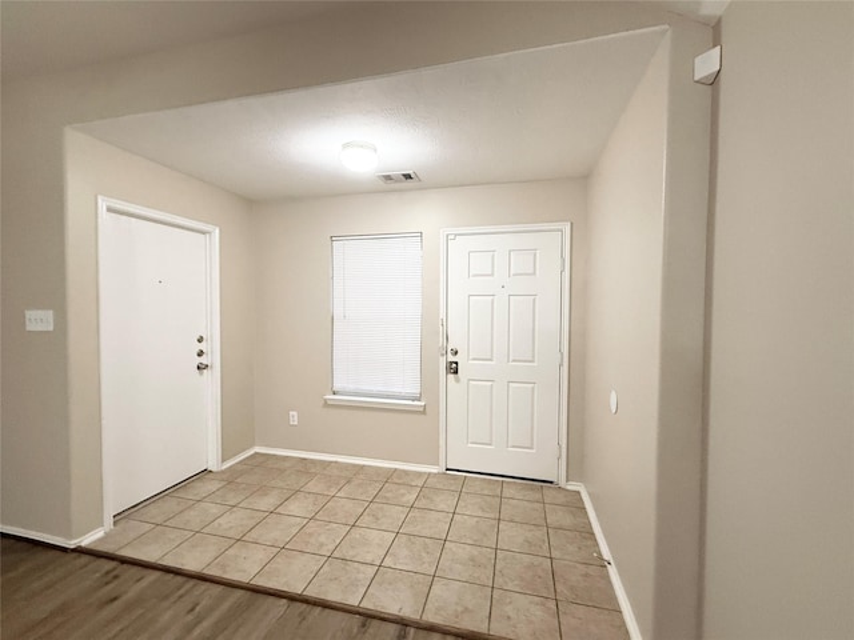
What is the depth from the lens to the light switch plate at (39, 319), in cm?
197.9
